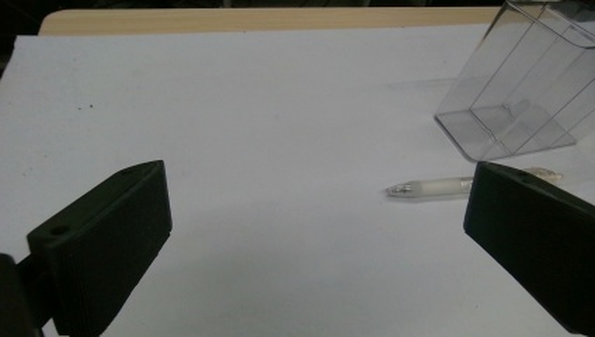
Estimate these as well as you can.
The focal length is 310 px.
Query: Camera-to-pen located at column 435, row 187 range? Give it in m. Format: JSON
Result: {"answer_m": 0.212}
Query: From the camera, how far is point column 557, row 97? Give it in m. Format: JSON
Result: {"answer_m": 0.209}
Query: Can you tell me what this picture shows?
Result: Two dark gripper fingers reach over a white surface on which a pen and a clear plastic container are sitting.
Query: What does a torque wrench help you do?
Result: It helps you tighten a bolt or nut to a specific torque.
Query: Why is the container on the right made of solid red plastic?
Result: It isn't red; the container is clear and see-through.
